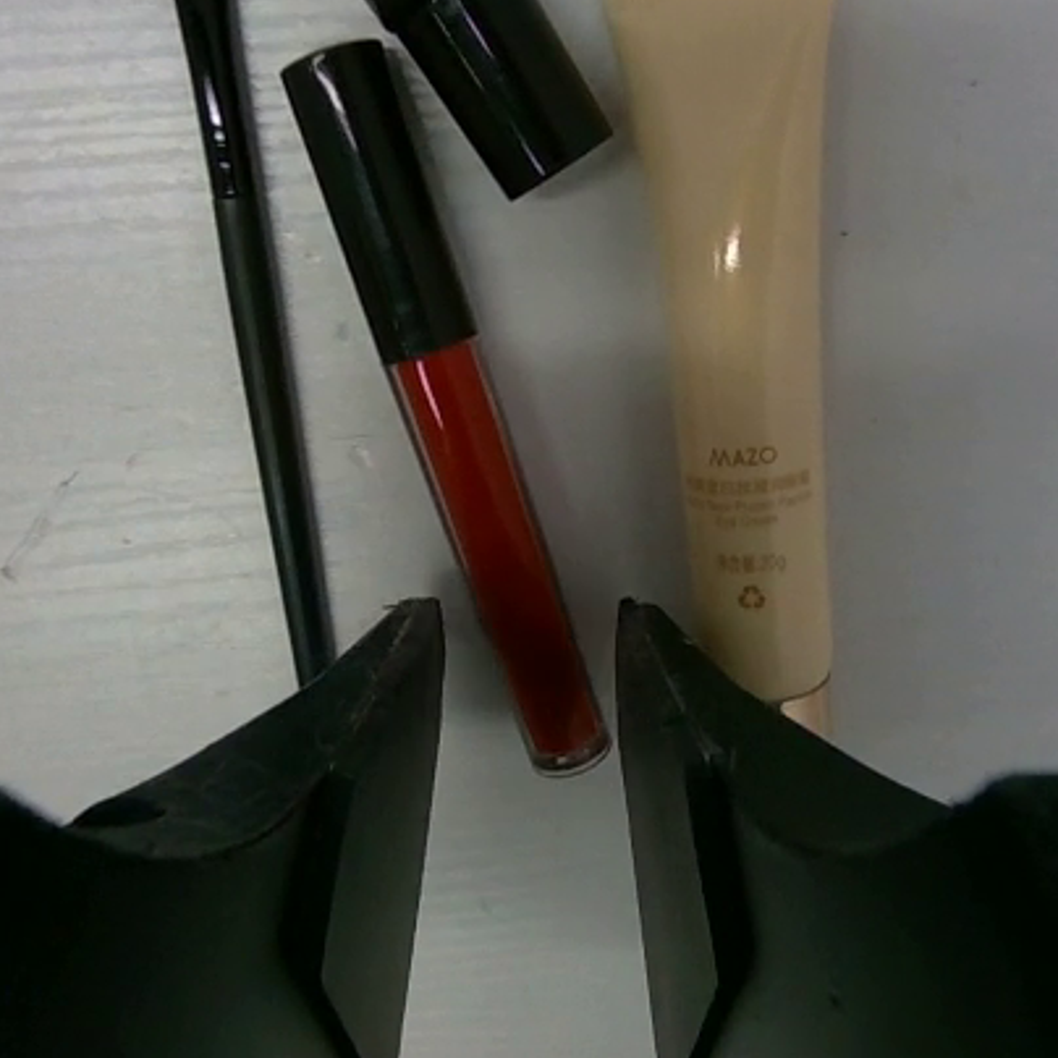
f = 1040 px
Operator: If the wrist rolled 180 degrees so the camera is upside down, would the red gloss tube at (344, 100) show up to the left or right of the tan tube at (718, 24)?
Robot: Right
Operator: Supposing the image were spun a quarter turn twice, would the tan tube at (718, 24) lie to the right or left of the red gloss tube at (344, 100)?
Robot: Left
